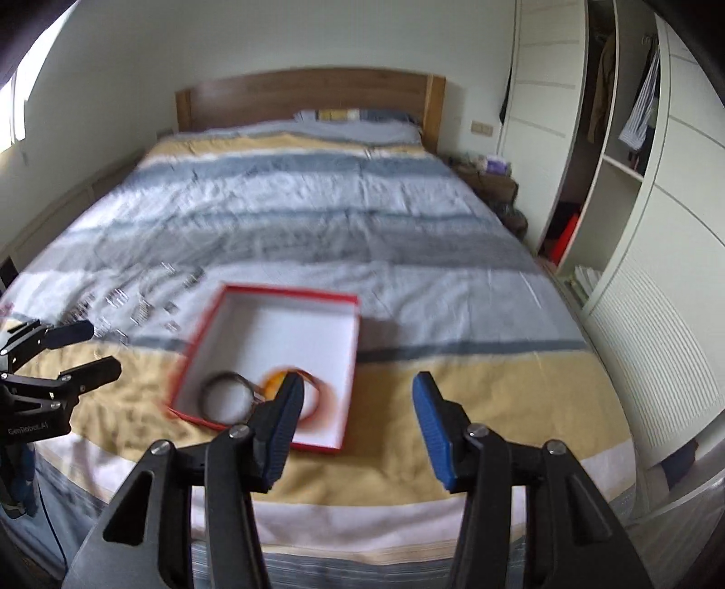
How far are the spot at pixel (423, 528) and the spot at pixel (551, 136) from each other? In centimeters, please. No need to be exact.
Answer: 170
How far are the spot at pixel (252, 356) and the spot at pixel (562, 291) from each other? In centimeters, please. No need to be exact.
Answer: 140
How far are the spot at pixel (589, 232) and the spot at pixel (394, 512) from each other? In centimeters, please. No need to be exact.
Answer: 152
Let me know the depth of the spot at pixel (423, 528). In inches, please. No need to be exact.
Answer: 8
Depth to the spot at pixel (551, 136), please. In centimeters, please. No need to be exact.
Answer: 102
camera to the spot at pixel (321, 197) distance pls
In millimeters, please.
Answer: 735
